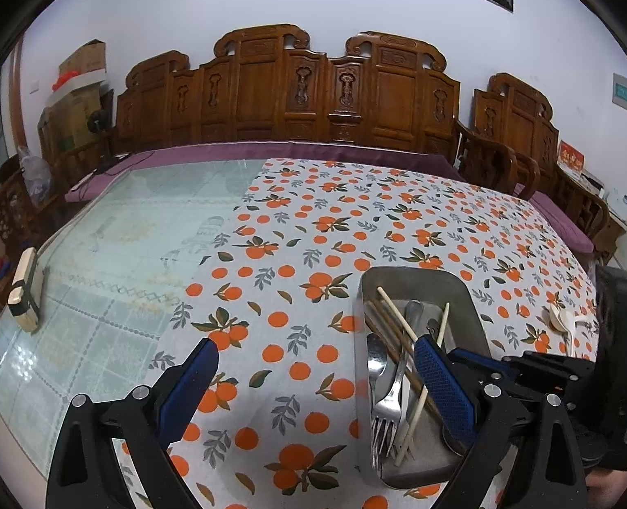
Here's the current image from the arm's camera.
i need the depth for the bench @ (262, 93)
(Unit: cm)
109.2
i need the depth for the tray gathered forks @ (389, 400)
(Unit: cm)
19.1
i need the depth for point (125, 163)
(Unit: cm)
108.3
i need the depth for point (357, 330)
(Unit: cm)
23.5
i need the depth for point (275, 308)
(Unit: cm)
27.7
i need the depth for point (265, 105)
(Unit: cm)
111.8
